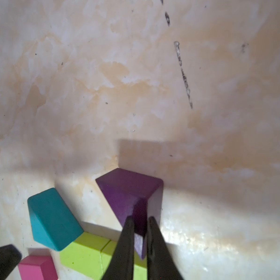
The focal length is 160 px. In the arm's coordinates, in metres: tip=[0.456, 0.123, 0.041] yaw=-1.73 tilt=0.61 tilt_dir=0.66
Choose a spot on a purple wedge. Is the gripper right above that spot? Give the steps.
Purple wedge: pixel (126, 191)
Spot straight below the gripper: (137, 227)
Error right in the image: about -0.007 m
Error up in the image: about 0.019 m
Image right, in the arm's axes = (cos(yaw), sin(yaw)) = (cos(-1.73), sin(-1.73)) = (-0.159, -0.987)
Image up, in the arm's axes = (-sin(yaw), cos(yaw)) = (0.987, -0.159)
Move = error right * image right + error up * image up = -0.007 * (-0.159, -0.987) + 0.019 * (0.987, -0.159) = (0.020, 0.004) m
Target = tip + move = (0.456, 0.123) + (0.020, 0.004) = (0.476, 0.127) m
Distance to move = sqrt(0.020^2 + 0.004^2) = 0.02040 m
Lined up (within 0.02 m)? 0.02040 >= 0.02, so no
